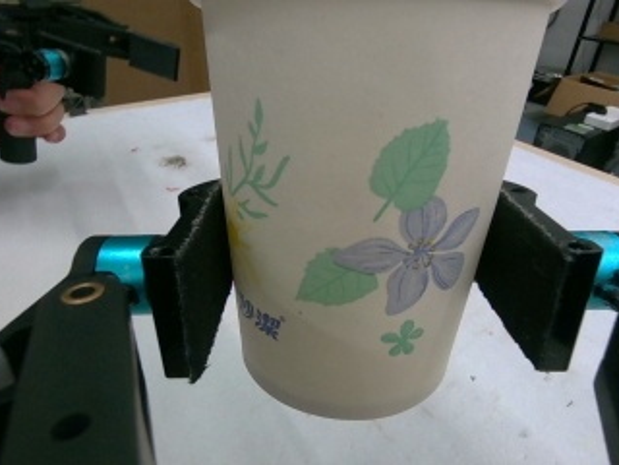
Along the viewing direction, how far away is the cup at 362,194?
approx. 7.0 cm
Give me the depth of point 554,121.
approx. 148.3 cm
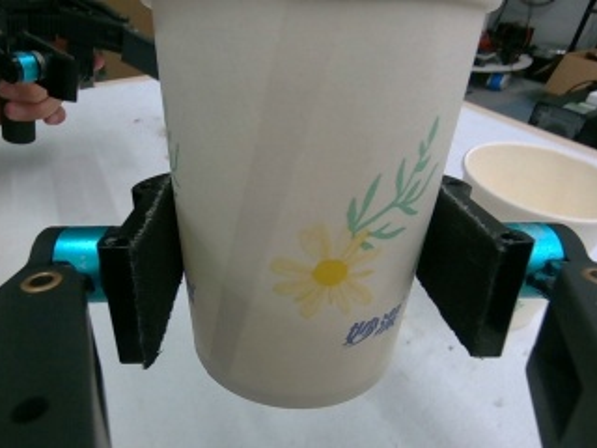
Along the viewing direction, how far away is the paper cup at 308,198?
approx. 6.4 cm
Give me the depth of point 13,150.
approx. 35.1 cm
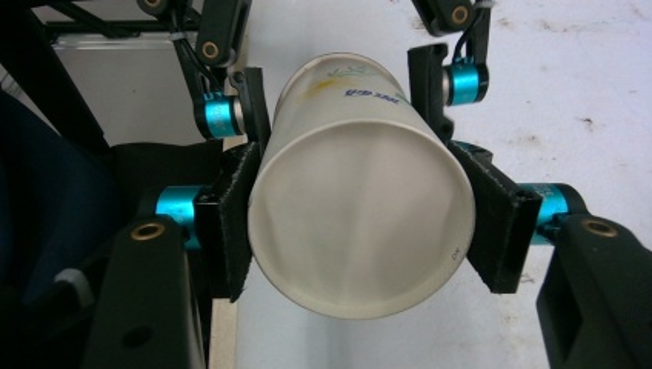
Along the viewing direction, how far away is point 117,73?
approx. 116.5 cm
Give me the depth of the cup at 360,208.
approx. 7.8 cm
